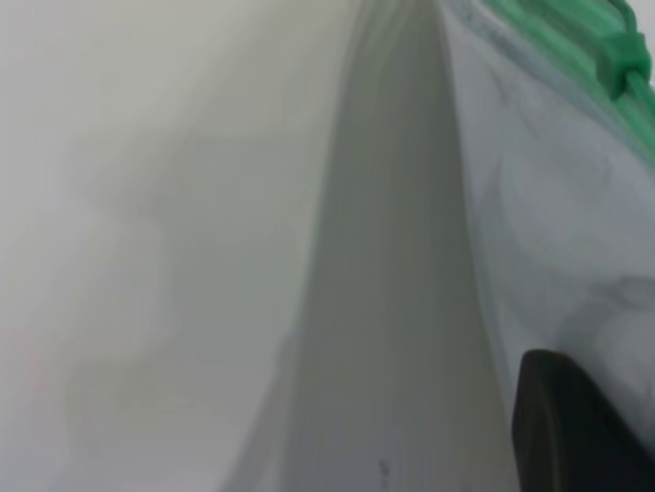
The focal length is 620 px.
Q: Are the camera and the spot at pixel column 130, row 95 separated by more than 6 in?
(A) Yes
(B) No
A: (A)
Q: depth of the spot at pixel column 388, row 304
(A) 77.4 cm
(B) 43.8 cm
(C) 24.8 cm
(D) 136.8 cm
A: (C)
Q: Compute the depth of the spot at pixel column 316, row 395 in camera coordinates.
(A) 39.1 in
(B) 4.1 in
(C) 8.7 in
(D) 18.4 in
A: (C)
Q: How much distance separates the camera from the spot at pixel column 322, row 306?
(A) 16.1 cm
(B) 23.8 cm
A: (B)
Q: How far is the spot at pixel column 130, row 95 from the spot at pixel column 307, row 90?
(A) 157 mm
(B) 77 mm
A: (B)
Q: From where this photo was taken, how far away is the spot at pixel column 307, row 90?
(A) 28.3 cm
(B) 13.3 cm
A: (A)
